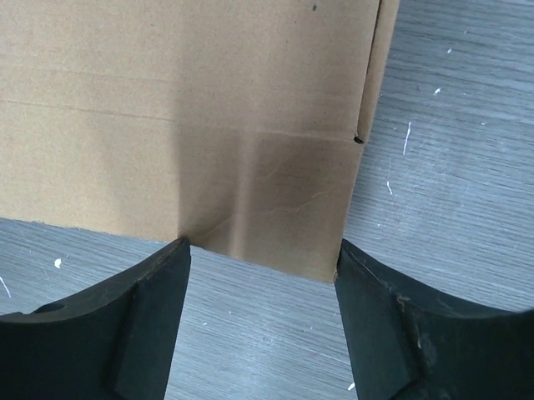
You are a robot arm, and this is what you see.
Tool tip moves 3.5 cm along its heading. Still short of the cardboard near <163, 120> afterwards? No.
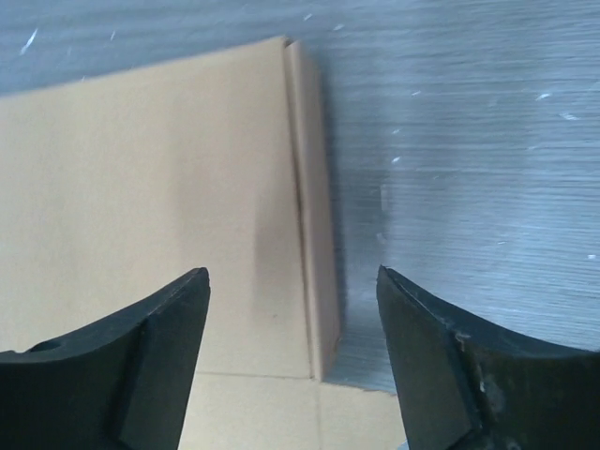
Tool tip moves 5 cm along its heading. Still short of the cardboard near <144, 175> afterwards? Yes.
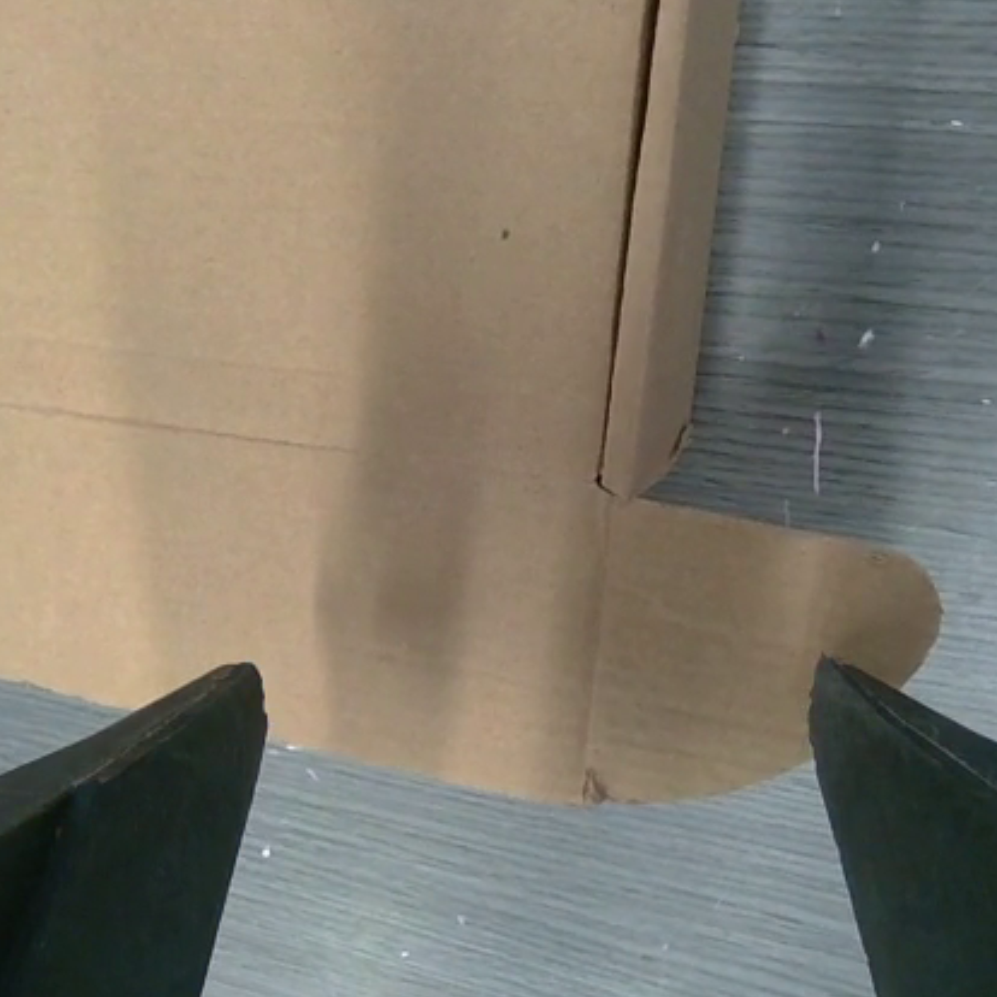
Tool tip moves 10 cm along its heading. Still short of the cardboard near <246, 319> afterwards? No.
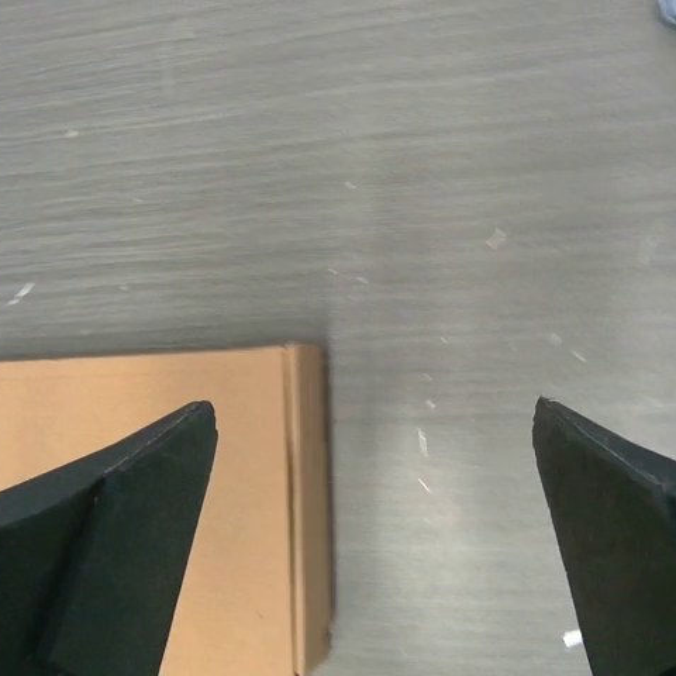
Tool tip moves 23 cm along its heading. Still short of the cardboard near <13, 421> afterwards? No.
